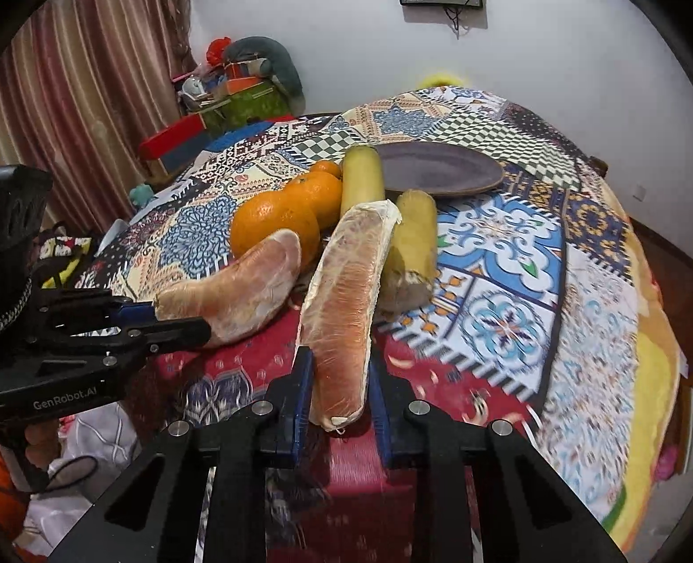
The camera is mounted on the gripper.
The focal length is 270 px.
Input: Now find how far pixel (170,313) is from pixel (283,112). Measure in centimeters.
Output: around 180.4 cm
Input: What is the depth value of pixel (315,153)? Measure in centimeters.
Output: around 35.8 cm
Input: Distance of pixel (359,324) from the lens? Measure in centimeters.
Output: around 11.5 cm
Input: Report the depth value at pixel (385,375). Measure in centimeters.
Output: around 9.5 cm
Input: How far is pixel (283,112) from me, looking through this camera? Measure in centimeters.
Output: around 151.6 cm
